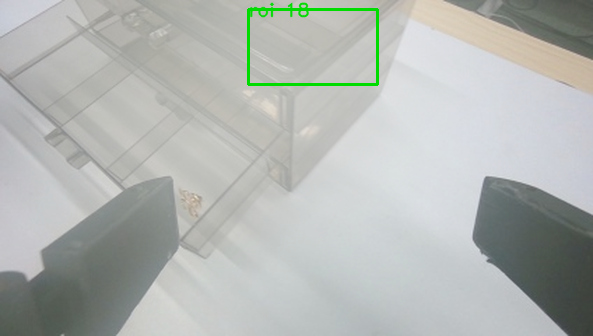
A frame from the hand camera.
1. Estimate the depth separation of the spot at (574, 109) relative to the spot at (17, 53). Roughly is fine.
4 cm.
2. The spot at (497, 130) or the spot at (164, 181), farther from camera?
The spot at (497, 130).
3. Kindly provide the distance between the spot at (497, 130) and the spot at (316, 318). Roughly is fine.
22 cm.
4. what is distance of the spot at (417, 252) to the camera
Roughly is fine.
21 cm.
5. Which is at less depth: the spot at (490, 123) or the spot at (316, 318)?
The spot at (316, 318).
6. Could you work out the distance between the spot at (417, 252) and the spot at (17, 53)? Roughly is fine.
33 cm.
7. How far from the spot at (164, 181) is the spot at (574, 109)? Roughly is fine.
35 cm.
